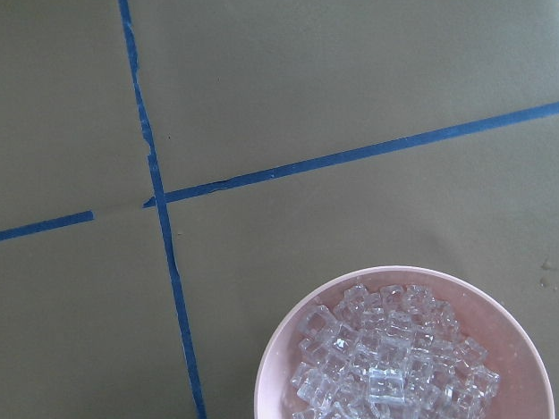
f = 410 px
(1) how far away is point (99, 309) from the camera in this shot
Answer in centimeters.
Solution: It's 41.7 cm away.
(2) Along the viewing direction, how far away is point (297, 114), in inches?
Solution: 15.6 in or so.
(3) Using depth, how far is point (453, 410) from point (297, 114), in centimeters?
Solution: 28.9 cm
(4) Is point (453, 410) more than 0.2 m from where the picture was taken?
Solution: Yep
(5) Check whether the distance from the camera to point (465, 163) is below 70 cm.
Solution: Yep
